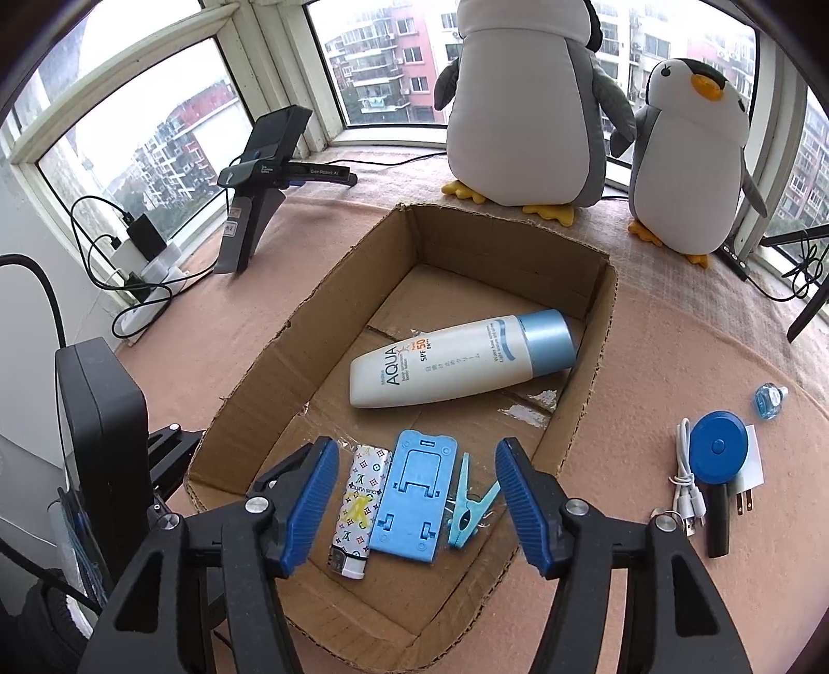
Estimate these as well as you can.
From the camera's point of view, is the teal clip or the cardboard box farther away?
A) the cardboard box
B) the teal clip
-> A
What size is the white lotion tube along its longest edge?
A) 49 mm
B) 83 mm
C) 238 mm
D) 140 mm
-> D
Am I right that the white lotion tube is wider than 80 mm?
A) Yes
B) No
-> B
